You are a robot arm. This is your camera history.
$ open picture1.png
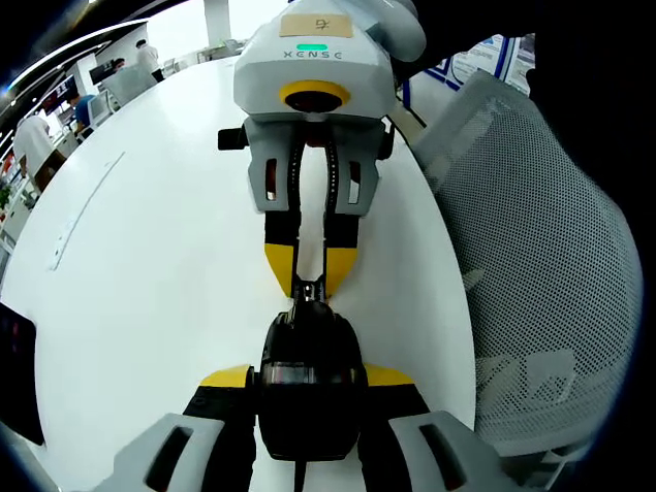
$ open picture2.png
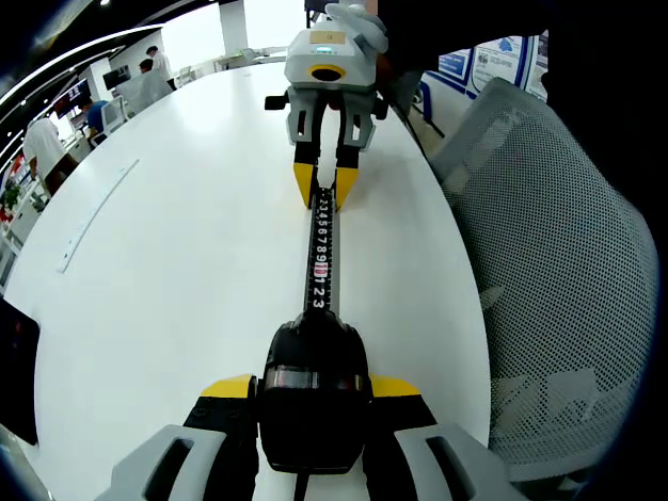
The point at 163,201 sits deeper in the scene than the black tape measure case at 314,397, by 0.18 m.
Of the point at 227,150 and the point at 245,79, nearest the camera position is the point at 227,150.
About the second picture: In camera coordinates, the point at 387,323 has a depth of 0.17 m.
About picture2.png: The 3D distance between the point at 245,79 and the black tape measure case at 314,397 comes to 1.18 m.
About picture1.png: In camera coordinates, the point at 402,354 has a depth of 0.16 m.
